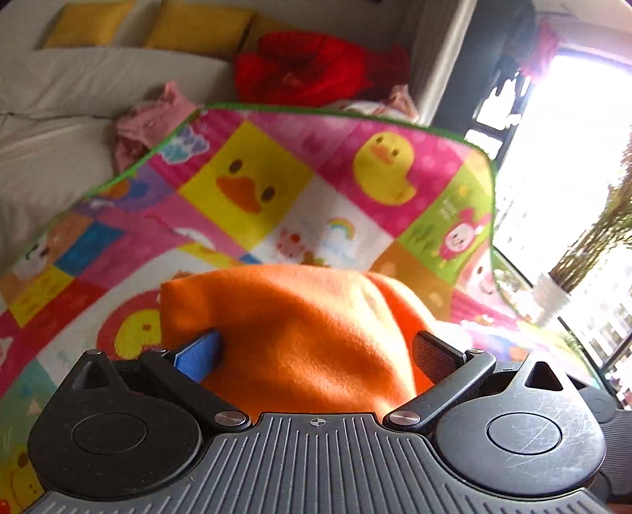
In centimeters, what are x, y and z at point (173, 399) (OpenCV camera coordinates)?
(-4.0, 3.9, 7.0)

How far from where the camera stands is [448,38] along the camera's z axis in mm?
654

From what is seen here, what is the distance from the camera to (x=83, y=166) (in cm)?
48.0

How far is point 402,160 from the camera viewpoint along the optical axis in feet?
1.54

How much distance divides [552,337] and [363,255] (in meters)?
0.45

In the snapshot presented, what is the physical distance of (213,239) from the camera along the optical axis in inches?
18.83

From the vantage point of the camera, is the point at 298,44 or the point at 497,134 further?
the point at 497,134

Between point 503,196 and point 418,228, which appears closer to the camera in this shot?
point 418,228

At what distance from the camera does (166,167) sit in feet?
1.69

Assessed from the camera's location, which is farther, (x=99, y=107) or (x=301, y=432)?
(x=99, y=107)

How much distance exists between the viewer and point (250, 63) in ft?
2.63

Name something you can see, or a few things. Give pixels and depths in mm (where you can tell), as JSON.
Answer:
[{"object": "orange fleece garment", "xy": [300, 336], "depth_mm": 119}, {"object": "pink garment", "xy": [145, 122], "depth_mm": 614}, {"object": "colourful duck play mat", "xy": [257, 185], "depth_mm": 536}, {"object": "bright window", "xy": [572, 157]}, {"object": "pale cover", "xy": [59, 118]}, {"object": "red garment", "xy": [308, 71], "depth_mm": 765}]

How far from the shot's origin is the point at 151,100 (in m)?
0.78

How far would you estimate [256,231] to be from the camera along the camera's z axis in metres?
0.53

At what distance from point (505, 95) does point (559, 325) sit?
204.6 centimetres

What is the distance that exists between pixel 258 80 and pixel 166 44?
441 millimetres

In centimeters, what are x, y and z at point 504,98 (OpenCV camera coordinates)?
(180.2, -156.1, 209.1)

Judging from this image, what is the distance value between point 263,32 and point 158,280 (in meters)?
1.08
